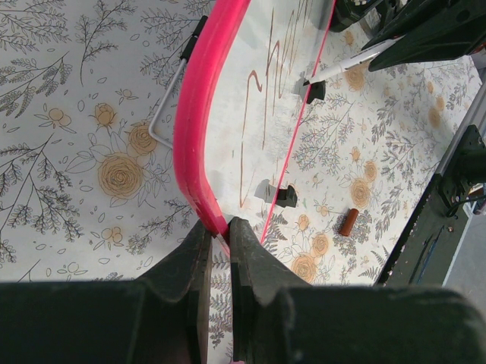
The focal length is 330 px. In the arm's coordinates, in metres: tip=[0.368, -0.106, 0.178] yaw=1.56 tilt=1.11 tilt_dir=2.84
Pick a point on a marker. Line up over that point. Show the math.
Marker: at (369, 53)
Going straight down, the gripper lands at: (134, 230)
Gap right in the picture ≈ 0.161 m
Gap up in the picture ≈ 0.152 m
Picture right, in the arm's axes = (cos(yaw), sin(yaw)) = (cos(1.56), sin(1.56)) = (0.011, 1.000)
Picture up, in the arm's axes = (-sin(yaw), cos(yaw)) = (-1.000, 0.011)
Move = gap right · picture right + gap up · picture up = 0.161 · (0.011, 1.000) + 0.152 · (-1.000, 0.011) = (-0.150, 0.163) m
Target = tip + move = (0.368, -0.106) + (-0.150, 0.163) = (0.218, 0.057) m
Distance to move = √((-0.150)² + 0.163²) = 0.222 m
Lined up before moving (within 0.02 m)? 0.222 ≥ 0.02, so no
